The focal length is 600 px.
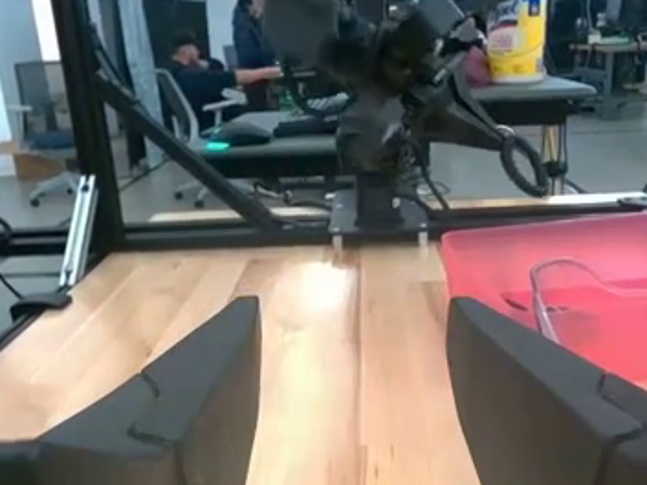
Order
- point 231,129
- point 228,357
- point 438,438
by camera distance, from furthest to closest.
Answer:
1. point 231,129
2. point 438,438
3. point 228,357

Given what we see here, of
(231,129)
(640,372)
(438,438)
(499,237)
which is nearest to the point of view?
(438,438)

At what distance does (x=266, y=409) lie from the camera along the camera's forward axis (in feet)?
1.43

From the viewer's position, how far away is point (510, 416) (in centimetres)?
8.3

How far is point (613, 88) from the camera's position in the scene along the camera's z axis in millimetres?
5025

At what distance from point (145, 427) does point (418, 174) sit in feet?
2.47

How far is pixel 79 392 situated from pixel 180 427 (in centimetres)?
45.6

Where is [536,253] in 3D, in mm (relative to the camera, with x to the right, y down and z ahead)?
(210, 11, 595)

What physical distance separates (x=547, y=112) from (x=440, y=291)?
579 mm

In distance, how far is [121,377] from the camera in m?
0.49

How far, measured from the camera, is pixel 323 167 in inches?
43.50

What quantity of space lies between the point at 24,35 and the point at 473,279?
5.17 meters

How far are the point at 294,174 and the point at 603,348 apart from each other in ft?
2.49

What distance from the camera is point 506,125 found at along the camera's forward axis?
105.2 cm

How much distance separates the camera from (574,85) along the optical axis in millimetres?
1076

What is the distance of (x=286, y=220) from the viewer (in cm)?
80.1

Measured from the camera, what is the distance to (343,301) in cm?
60.4

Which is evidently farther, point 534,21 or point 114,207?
point 534,21

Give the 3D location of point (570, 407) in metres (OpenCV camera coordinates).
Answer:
(0.028, 0.019, 0.068)

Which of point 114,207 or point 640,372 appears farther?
point 114,207

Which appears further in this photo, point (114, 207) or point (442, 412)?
point (114, 207)

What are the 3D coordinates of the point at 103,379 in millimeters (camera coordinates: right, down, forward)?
(-182, 113, 488)

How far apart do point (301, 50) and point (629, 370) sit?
13.45 inches
